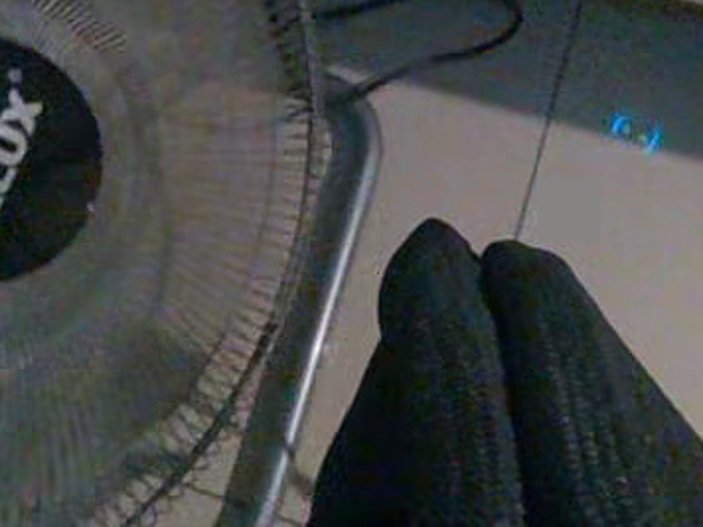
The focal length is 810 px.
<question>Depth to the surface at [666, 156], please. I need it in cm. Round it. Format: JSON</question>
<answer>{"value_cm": 66}</answer>
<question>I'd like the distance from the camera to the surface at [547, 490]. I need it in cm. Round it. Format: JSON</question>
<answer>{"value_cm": 6}</answer>
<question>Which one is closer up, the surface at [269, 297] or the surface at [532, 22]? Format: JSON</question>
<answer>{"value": "surface at [269, 297]"}</answer>
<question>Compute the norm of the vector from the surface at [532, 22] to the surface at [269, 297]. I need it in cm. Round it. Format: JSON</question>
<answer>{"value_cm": 41}</answer>
